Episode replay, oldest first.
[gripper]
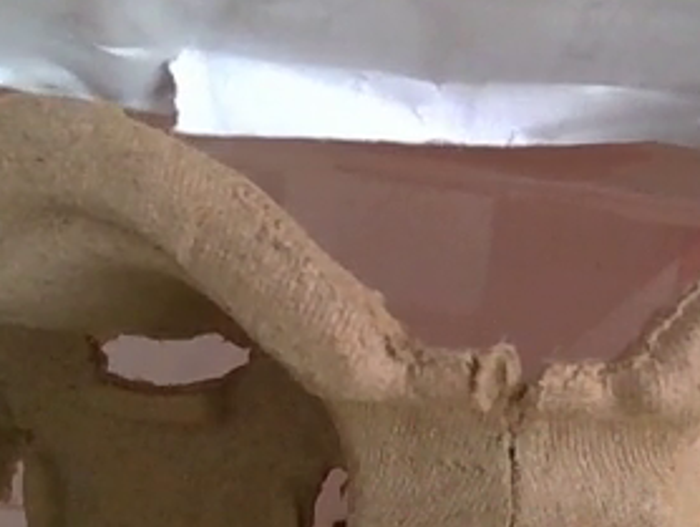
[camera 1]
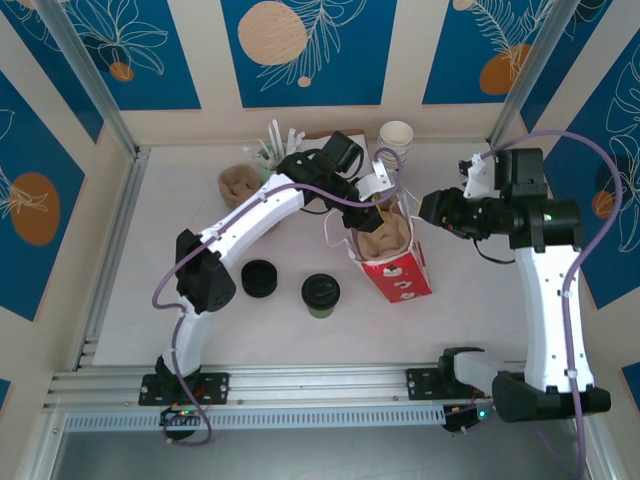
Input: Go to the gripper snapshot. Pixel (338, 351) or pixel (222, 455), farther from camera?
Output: pixel (222, 455)
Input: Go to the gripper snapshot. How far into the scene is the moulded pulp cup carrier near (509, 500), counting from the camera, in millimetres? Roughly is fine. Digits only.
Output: 71
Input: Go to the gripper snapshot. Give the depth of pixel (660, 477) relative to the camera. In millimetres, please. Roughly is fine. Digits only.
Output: 71
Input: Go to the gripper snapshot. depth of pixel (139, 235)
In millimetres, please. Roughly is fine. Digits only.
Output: 81
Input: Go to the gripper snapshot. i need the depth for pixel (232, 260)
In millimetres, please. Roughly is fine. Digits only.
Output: 75
